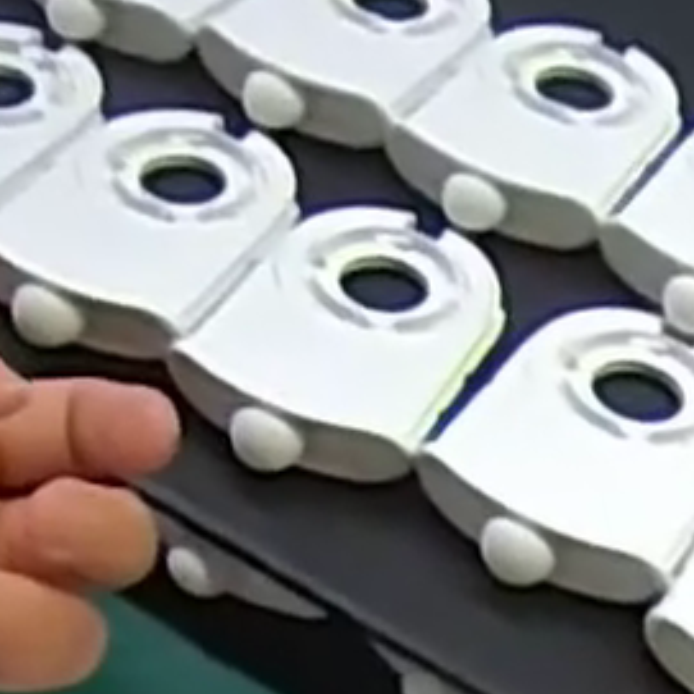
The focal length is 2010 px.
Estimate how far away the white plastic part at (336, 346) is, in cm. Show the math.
Endpoints: (242, 465), (467, 240)
Physical span ~ 7.1 cm
Apparent span = sqrt((467 - 242)**2 + (465 - 240)**2) = 318 px
Distance = focal length * physical span / apparent span = 2010 * 7.1 / 318 = 44.9 cm
